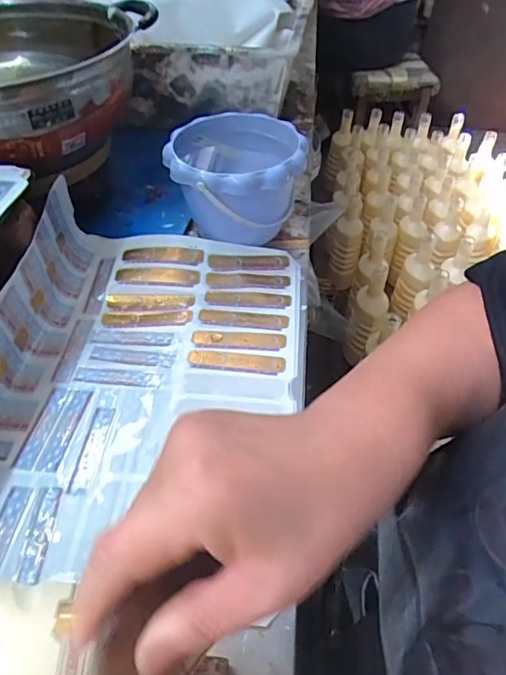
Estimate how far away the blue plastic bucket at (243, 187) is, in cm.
58.5
